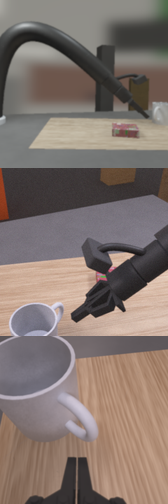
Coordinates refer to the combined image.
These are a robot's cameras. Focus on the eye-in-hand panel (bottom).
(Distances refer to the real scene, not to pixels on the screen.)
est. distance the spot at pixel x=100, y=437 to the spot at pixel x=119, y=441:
21 millimetres
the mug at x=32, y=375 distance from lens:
177 millimetres
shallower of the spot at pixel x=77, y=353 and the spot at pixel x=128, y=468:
the spot at pixel x=128, y=468
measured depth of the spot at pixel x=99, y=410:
185 millimetres
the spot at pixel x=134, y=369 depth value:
218 millimetres
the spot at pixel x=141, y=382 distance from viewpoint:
206 millimetres
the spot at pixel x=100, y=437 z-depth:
167 millimetres
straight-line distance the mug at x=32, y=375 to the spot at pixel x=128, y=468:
147 millimetres
